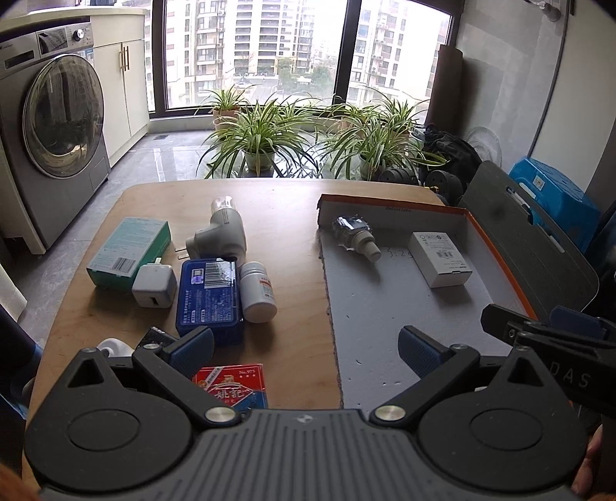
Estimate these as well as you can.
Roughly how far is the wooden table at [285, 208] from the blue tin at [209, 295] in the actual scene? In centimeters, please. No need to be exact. Approx. 20 cm.
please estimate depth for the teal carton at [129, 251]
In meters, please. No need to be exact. Approx. 0.27 m.
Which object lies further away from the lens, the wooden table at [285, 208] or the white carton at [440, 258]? The wooden table.
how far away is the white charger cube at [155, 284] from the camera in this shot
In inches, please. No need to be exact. Approx. 10 in.
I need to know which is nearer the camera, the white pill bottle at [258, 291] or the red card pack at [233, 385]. The red card pack.
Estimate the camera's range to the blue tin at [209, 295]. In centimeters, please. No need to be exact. Approx. 24 cm.
